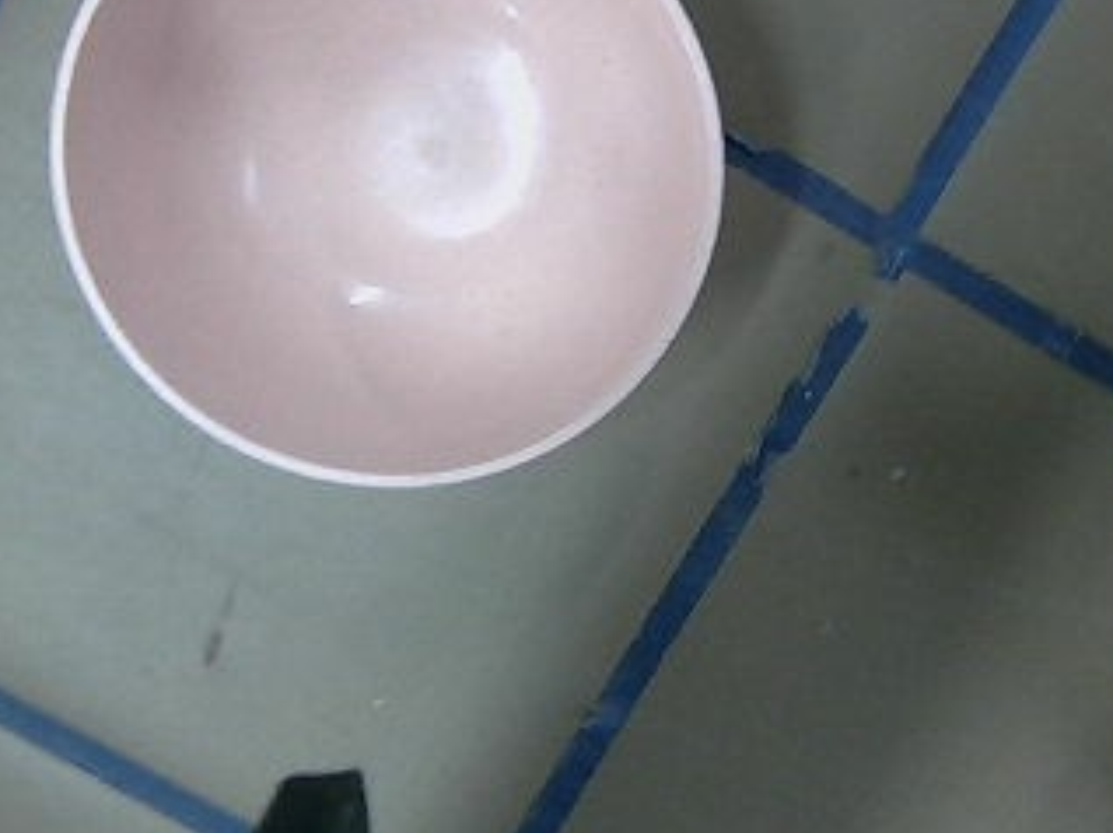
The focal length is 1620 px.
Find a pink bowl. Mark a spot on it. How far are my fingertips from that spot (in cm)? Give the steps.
Where the fingertips would meet: pixel (848, 811), depth ≈ 16.0 cm
Pink bowl: pixel (390, 127), depth ≈ 44.5 cm
Forward = object depth − fingertip depth = 44.5 − 16.0 = 28.5 cm
Right of the fingertips ≈ -10.5 cm
Down from the fingertips ≈ -8.4 cm
Distance = √(forward² + right² + down²) = √(28.5² + (-10.5)² + (-8.4)²) = 31.5 cm
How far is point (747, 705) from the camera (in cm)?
47.3
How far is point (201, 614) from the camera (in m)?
0.469
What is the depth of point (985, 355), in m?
0.461
